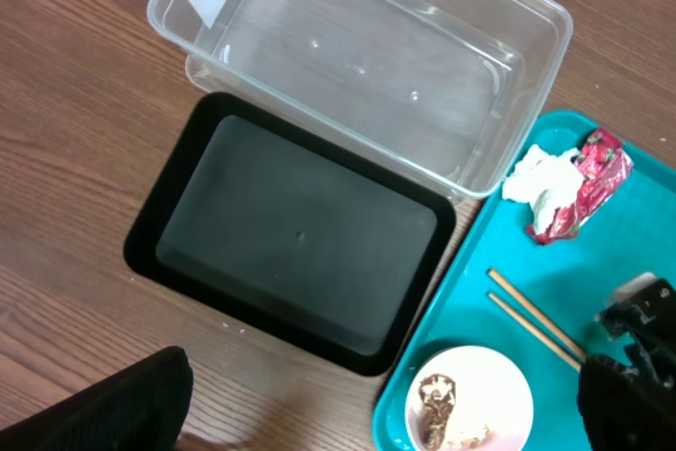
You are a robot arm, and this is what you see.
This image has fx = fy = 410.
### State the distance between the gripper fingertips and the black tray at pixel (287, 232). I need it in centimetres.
~33.4 cm

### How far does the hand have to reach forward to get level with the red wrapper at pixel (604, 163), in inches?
~13.3 in

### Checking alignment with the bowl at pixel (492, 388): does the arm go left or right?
right

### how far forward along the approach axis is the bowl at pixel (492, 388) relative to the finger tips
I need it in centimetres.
~21.8 cm

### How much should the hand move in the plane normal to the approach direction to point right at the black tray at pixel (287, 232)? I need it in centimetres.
10.1 cm to the left, then 11.4 cm down

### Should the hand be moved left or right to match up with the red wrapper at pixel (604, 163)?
right

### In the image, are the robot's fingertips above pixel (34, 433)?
yes

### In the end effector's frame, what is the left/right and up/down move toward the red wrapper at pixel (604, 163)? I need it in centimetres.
22.6 cm to the right, then 5.4 cm down

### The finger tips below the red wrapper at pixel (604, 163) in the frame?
yes

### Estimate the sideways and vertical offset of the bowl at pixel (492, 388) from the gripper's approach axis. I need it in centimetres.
10.5 cm to the right, then 24.7 cm down

